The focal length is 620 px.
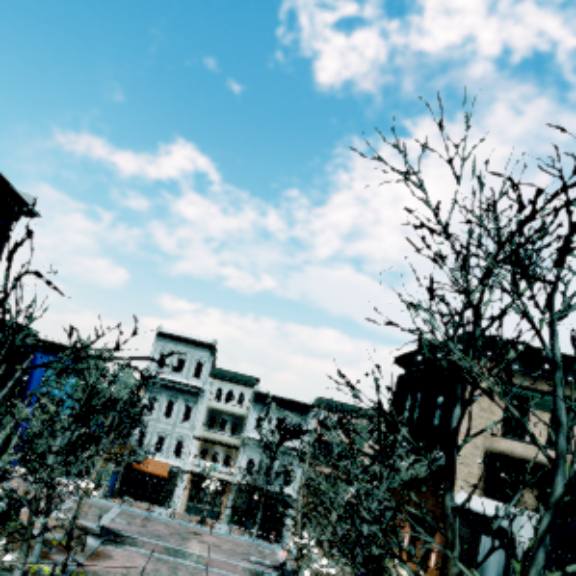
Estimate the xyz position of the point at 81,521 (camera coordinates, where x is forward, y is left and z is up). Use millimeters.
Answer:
(37139, 13147, -14854)

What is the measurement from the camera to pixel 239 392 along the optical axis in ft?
171

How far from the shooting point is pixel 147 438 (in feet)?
166

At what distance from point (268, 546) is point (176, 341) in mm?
18044

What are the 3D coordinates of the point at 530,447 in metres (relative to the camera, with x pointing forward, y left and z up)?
(25.50, -9.41, -6.48)

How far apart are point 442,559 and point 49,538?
19803 mm

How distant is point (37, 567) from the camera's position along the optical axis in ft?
84.4

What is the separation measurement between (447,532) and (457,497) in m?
9.87

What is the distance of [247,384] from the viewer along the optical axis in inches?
2053

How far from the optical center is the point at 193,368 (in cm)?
5206

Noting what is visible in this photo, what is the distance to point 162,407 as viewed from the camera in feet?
169

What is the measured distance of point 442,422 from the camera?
2801 centimetres

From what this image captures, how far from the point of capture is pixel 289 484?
46553mm

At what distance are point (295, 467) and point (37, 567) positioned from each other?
28.0 m

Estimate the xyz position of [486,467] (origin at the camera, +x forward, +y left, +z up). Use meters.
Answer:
(12.58, -3.81, -3.60)

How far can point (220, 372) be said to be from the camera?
2057 inches
